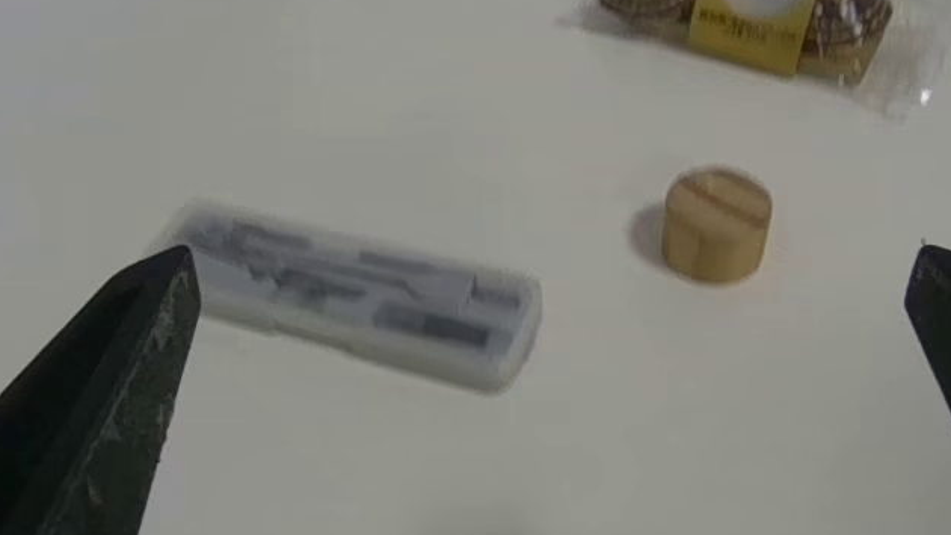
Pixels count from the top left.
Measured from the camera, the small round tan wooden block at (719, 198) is 0.297 metres away.
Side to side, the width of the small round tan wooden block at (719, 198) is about 0.030 metres.
